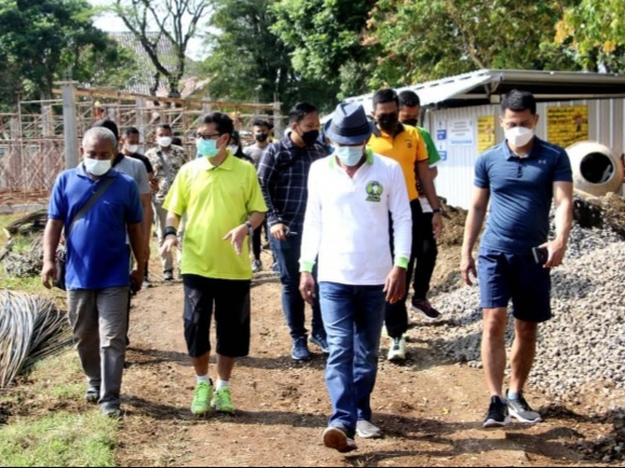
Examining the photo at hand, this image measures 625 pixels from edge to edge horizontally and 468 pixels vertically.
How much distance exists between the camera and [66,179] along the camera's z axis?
5.31 meters

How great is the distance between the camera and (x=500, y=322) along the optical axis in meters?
4.99

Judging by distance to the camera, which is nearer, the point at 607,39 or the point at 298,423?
the point at 298,423

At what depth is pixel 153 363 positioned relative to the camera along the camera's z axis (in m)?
6.78

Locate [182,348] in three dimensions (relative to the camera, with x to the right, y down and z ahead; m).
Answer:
(-1.16, 1.03, 7.26)

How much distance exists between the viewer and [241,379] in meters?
6.31

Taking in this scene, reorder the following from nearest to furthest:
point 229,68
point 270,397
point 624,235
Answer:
point 270,397, point 624,235, point 229,68

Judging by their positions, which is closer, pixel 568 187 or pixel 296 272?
pixel 568 187

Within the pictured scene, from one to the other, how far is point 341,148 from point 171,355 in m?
3.22

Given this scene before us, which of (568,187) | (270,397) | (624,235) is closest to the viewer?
(568,187)

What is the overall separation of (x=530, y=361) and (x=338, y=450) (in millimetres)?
1487

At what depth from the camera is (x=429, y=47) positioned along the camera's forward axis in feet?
61.0

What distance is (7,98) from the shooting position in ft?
129

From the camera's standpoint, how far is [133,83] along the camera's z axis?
40.4m

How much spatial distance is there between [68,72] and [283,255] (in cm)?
3325

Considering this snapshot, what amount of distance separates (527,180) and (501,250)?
45 centimetres

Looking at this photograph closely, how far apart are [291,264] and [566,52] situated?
1417 cm

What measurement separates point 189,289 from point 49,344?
2.40 metres

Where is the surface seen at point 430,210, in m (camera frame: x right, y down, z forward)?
(1.01, -0.20, 7.04)

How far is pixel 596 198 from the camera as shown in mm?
12184

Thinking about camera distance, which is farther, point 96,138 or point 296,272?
point 296,272

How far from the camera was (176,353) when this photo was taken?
7.12 meters

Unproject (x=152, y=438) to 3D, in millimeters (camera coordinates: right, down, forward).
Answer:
(-967, 1238, 4926)
